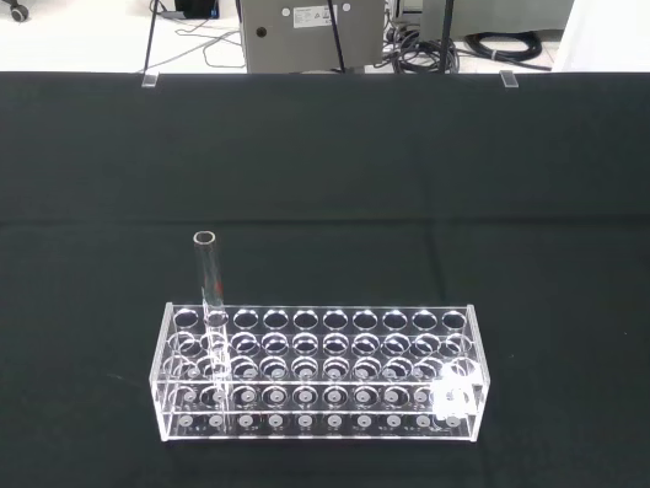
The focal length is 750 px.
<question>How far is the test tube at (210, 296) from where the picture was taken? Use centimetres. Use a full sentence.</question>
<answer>In this image, the depth of the test tube at (210, 296) is roughly 57.4 cm.</answer>
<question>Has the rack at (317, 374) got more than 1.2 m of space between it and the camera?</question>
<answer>no</answer>
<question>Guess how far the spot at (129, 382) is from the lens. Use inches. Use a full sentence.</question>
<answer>In camera coordinates, the spot at (129, 382) has a depth of 25.1 in.</answer>
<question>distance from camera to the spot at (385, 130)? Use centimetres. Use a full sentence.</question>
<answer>From the viewpoint of this photo, the spot at (385, 130) is 95.8 cm away.</answer>
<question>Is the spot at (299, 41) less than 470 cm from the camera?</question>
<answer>yes</answer>
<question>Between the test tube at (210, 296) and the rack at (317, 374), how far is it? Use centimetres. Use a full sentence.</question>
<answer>The test tube at (210, 296) lies at a distance from the rack at (317, 374) of about 10.5 cm.</answer>
